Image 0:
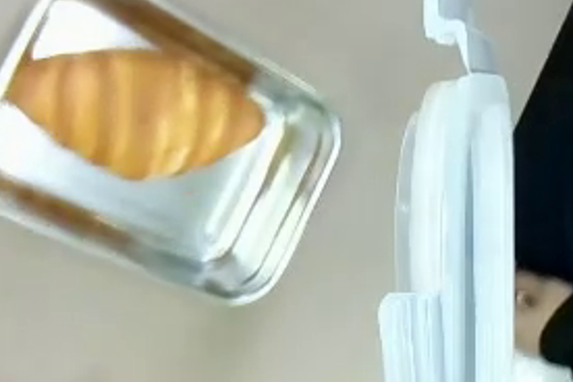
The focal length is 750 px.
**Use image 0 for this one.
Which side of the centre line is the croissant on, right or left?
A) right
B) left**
B)

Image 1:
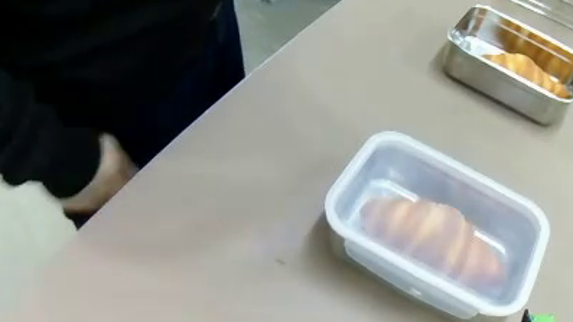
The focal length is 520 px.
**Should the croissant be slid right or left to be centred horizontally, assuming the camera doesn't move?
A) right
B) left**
B)

